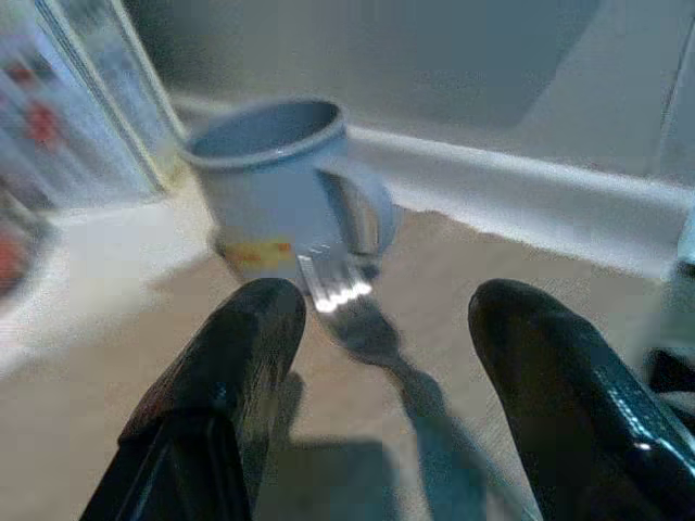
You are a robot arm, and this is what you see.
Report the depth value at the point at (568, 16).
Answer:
0.178m
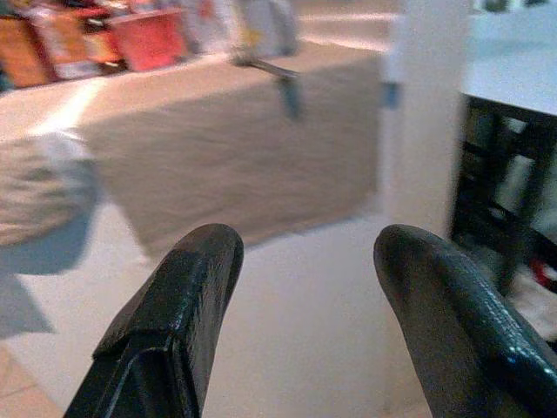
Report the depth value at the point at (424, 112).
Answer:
0.431m
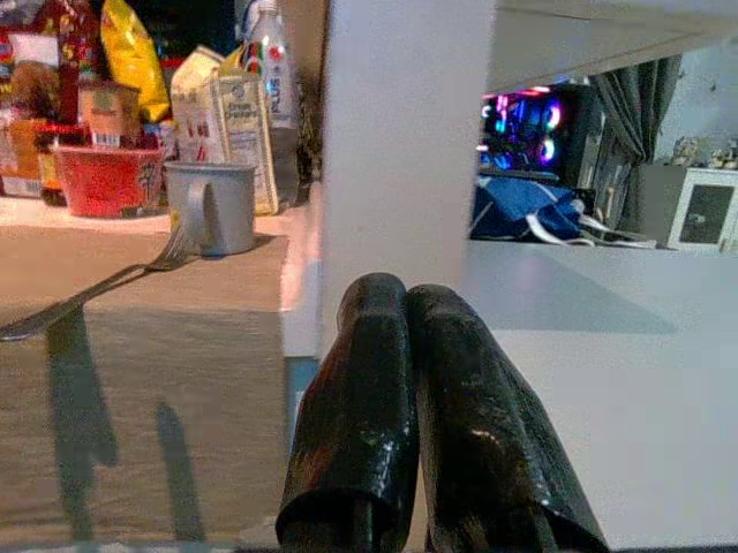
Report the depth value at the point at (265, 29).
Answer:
0.650m
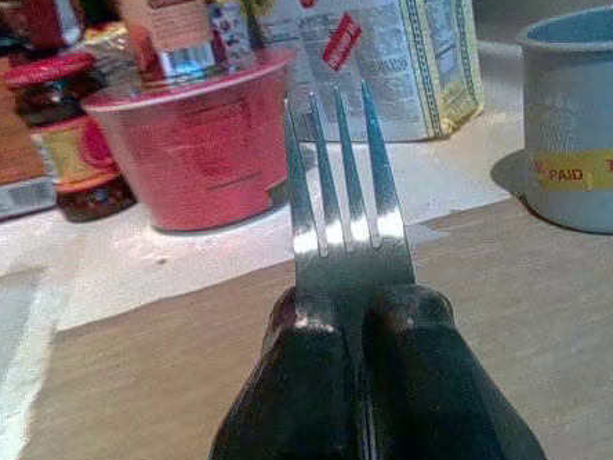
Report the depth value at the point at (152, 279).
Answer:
0.288m
